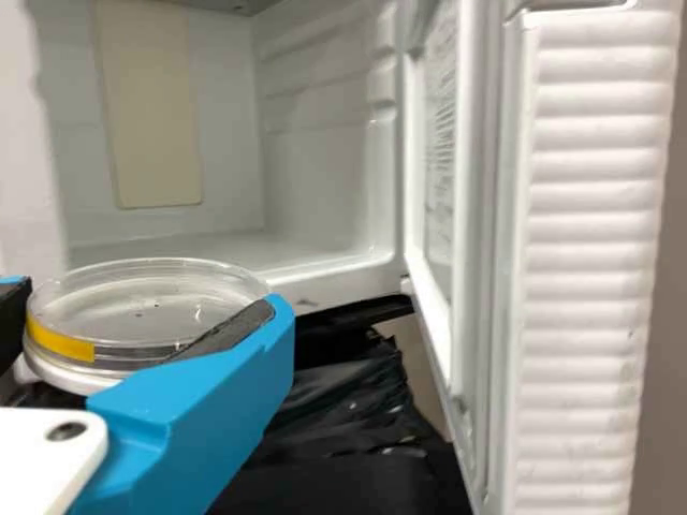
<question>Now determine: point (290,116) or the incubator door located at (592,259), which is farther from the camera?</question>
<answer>Looks like point (290,116).</answer>
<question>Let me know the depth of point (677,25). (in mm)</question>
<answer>Roughly 116 mm.</answer>
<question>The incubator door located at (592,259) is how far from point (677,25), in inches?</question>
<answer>About 2.4 in apart.</answer>
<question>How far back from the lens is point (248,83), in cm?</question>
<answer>Maybe 64.3 cm.</answer>
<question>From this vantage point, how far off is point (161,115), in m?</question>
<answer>Close to 0.581 m.</answer>
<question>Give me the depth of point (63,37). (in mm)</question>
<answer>514 mm, roughly.</answer>
